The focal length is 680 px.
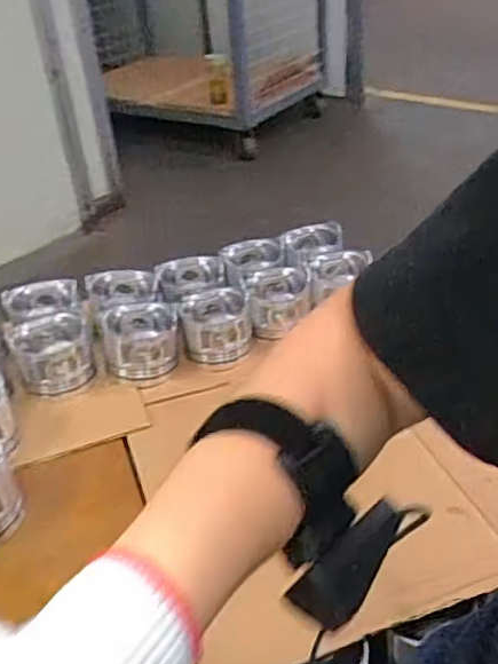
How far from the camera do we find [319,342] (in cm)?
32.2

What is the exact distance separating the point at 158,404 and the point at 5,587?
1.023 ft

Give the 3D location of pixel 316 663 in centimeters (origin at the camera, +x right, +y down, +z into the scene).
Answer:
(6.6, 32.4, 64.9)

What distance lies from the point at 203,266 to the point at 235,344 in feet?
0.656

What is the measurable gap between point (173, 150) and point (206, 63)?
407 millimetres

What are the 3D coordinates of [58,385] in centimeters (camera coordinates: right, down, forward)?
(-27.7, 7.8, 100.6)

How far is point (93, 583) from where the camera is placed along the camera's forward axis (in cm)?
26.3

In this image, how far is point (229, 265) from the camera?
1197mm

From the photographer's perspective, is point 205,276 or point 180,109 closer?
point 205,276

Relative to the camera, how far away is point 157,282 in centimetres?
116.0

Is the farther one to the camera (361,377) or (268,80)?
(268,80)

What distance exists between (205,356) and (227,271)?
0.591 ft

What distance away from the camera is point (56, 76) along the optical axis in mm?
2072

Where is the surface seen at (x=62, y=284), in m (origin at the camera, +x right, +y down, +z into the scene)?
(-0.304, -0.077, 1.131)

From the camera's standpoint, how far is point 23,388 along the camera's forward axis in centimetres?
99.6

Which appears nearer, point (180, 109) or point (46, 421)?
point (46, 421)

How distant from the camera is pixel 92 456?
91.1 centimetres

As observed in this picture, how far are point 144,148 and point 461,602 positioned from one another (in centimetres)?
231.0

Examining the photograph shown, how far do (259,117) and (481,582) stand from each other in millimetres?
2294

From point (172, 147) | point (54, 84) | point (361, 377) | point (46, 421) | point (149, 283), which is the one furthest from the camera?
point (172, 147)

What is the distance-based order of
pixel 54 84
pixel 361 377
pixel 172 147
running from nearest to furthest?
pixel 361 377, pixel 54 84, pixel 172 147

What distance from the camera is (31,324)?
3.411 ft

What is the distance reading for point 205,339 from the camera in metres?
1.040
